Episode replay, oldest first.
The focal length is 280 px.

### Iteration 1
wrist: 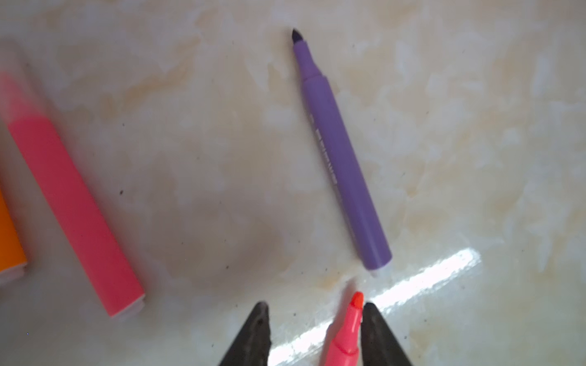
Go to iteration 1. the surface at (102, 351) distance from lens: 5.9 inches

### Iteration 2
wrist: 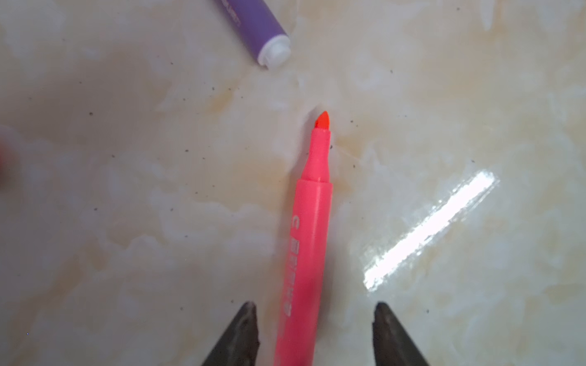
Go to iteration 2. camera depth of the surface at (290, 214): 4.7 inches
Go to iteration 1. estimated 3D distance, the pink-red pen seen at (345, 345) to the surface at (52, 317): 5.7 inches
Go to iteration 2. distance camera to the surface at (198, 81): 4.7 inches
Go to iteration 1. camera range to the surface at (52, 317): 5.9 inches
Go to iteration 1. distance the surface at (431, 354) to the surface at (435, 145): 4.2 inches
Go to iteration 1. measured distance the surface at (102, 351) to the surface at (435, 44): 9.1 inches
